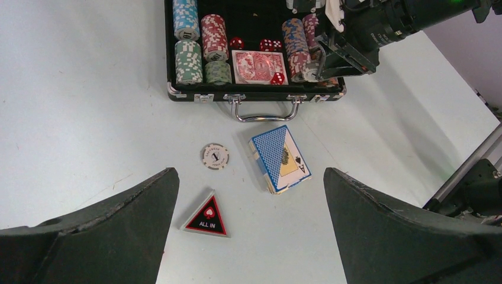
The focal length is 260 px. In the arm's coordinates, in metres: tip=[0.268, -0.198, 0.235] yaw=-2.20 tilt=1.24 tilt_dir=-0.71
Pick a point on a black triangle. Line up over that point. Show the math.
Black triangle: at (206, 223)
Where the gripper would land: (211, 208)
Gap right in the picture ~ -0.006 m
Gap up in the picture ~ -0.019 m
Picture right, in the arm's axes = (cos(yaw), sin(yaw)) = (cos(-2.20), sin(-2.20)) = (-0.589, -0.808)
Picture up, in the arm's axes = (-sin(yaw), cos(yaw)) = (0.808, -0.589)
Move = gap right * picture right + gap up * picture up = -0.006 * (-0.589, -0.808) + (-0.019) * (0.808, -0.589) = (-0.012, 0.016) m
Target = tip + move = (0.268, -0.198) + (-0.012, 0.016) = (0.256, -0.182) m
Length of the move = sqrt((-0.012)**2 + 0.016**2) = 0.02000 m
Lined up to begin with (within 0.02 m)? 0.02000 >= 0.02, so no
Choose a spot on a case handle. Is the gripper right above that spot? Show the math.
Case handle: at (234, 99)
Where the gripper would land: (211, 208)
Gap right in the picture ~ 0.024 m
Gap up in the picture ~ 0.159 m
Picture right, in the arm's axes = (cos(yaw), sin(yaw)) = (cos(-2.20), sin(-2.20)) = (-0.589, -0.808)
Picture up, in the arm's axes = (-sin(yaw), cos(yaw)) = (0.808, -0.589)
Move = gap right * picture right + gap up * picture up = 0.024 * (-0.589, -0.808) + 0.159 * (0.808, -0.589) = (0.114, -0.113) m
Target = tip + move = (0.268, -0.198) + (0.114, -0.113) = (0.382, -0.311) m
Length of the move = sqrt(0.114**2 + (-0.113)**2) = 0.161 m
Lined up (within 0.02 m)? 0.161 >= 0.02, so no
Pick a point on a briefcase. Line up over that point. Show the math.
Briefcase: at (253, 22)
Where the gripper would land: (211, 208)
Gap right in the picture ~ 0.058 m
Gap up in the picture ~ 0.338 m
Picture right, in the arm's axes = (cos(yaw), sin(yaw)) = (cos(-2.20), sin(-2.20)) = (-0.589, -0.808)
Picture up, in the arm's axes = (-sin(yaw), cos(yaw)) = (0.808, -0.589)
Move = gap right * picture right + gap up * picture up = 0.058 * (-0.589, -0.808) + 0.338 * (0.808, -0.589) = (0.239, -0.246) m
Target = tip + move = (0.268, -0.198) + (0.239, -0.246) = (0.507, -0.444) m
Length of the move = sqrt(0.239**2 + (-0.246)**2) = 0.343 m
Lined up to begin with (within 0.02 m)? 0.343 >= 0.02, so no
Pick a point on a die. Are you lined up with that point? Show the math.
Die: at (235, 41)
Where the gripper would land: (211, 208)
Gap right in the picture ~ 0.023 m
Gap up in the picture ~ 0.270 m
Picture right, in the arm's axes = (cos(yaw), sin(yaw)) = (cos(-2.20), sin(-2.20)) = (-0.589, -0.808)
Picture up, in the arm's axes = (-sin(yaw), cos(yaw)) = (0.808, -0.589)
Move = gap right * picture right + gap up * picture up = 0.023 * (-0.589, -0.808) + 0.270 * (0.808, -0.589) = (0.205, -0.178) m
Target = tip + move = (0.268, -0.198) + (0.205, -0.178) = (0.473, -0.376) m
Length of the move = sqrt(0.205**2 + (-0.178)**2) = 0.271 m
Lined up (within 0.02 m)? 0.271 >= 0.02, so no
